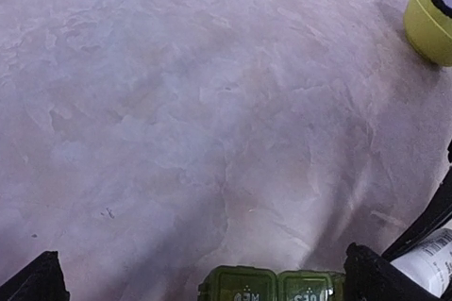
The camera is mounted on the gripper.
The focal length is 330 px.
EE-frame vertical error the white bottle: 2 cm down.
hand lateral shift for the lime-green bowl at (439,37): 26 cm to the right.
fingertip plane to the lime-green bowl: 24 cm.
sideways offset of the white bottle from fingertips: 10 cm to the right.
